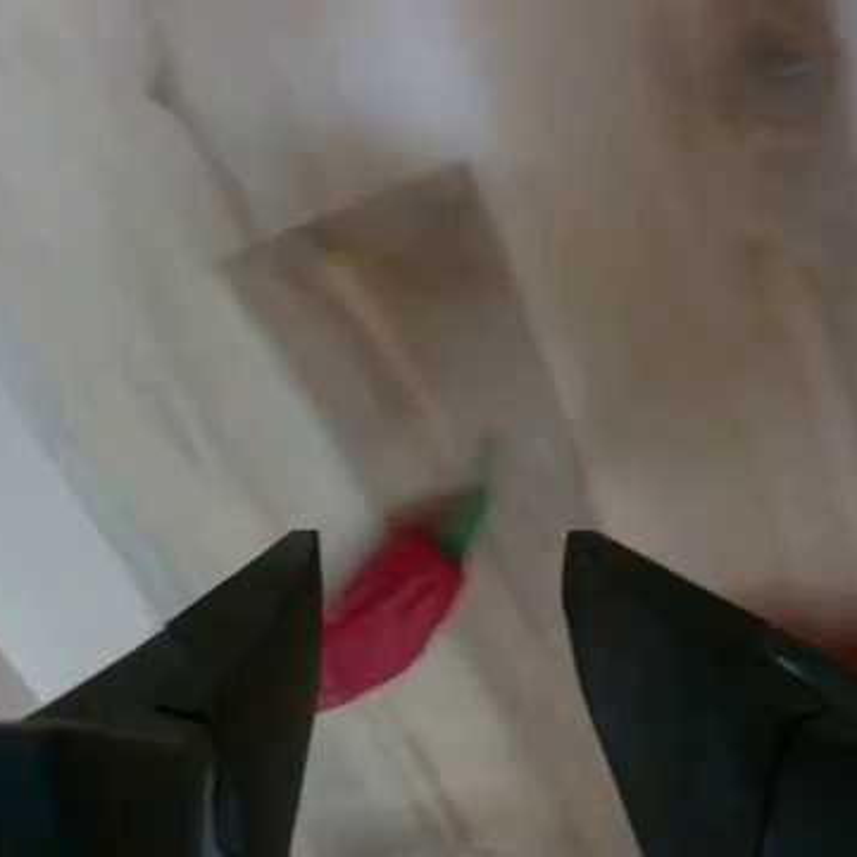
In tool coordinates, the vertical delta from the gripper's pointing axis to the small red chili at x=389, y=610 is 0.6 inches down.
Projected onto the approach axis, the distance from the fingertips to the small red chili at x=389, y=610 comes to 0.6 inches.
